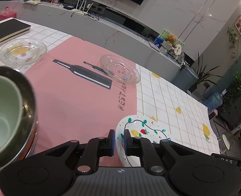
Ranking the surface at (223, 124) and the surface at (192, 34) by depth, the farther comes out as the surface at (223, 124).
Looking through the camera, the steel bowl seen at (27, 98) is about 98 mm away.
Judging by eye, the pink placemat seen at (73, 100) is 241 mm from the camera.
The surface at (175, 5) has a depth from the camera of 1125 mm.
When the surface at (118, 82) and the surface at (173, 3) are compared by camera distance, the farther is the surface at (173, 3).
Comparing the surface at (99, 115) and the surface at (183, 30), the more distant object is the surface at (183, 30).
The surface at (183, 30) and the pink placemat seen at (73, 100) are 1709 mm apart.
